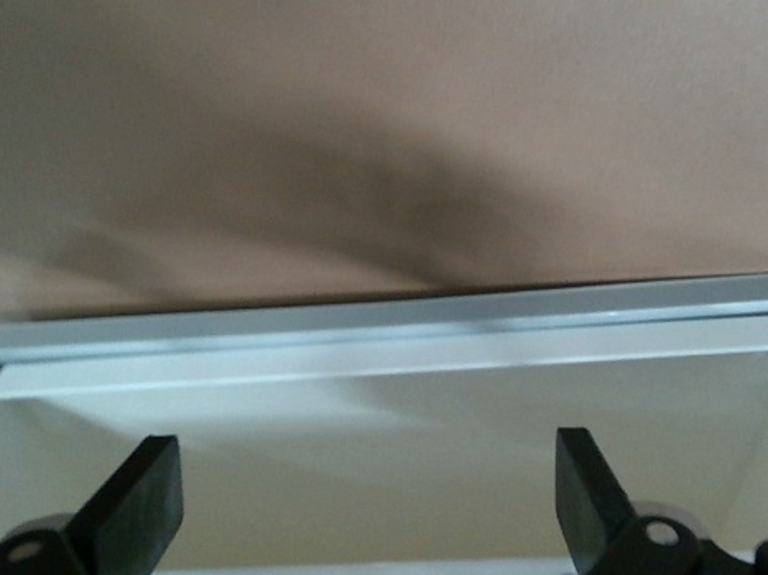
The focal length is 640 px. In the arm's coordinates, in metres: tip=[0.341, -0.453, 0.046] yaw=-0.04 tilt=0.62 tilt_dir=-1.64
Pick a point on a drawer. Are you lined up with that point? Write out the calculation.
Drawer: at (426, 403)
Where the gripper would land if lowered straight down: (377, 365)
Offset right in the picture ≈ 0.014 m
Offset up in the picture ≈ -0.017 m
Picture right, in the arm's axes = (cos(yaw), sin(yaw)) = (cos(-0.04), sin(-0.04)) = (0.999, -0.040)
Picture up, in the arm's axes = (-sin(yaw), cos(yaw)) = (0.040, 0.999)
Move = offset right * picture right + offset up * picture up = 0.014 * (0.999, -0.040) + (-0.017) * (0.040, 0.999) = (0.013, -0.018) m
Target = tip + move = (0.341, -0.453) + (0.013, -0.018) = (0.354, -0.471) m
Distance to move = sqrt(0.013^2 + (-0.018)^2) = 0.022 m
Lined up (within 0.02 m)? 0.022 >= 0.02, so no
